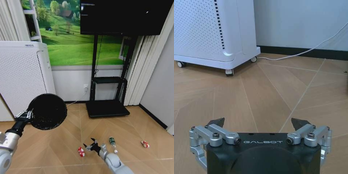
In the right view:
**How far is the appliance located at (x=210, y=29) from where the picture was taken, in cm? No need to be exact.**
Somewhere near 69 centimeters.

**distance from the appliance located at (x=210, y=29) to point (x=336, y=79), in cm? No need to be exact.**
The distance is about 67 centimeters.

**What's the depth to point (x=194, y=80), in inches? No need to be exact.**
32 inches from the camera.

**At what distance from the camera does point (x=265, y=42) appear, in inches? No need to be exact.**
About 46 inches from the camera.

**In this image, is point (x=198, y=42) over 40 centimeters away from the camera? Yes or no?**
Yes.

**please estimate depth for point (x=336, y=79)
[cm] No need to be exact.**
Depth: 71 centimeters.

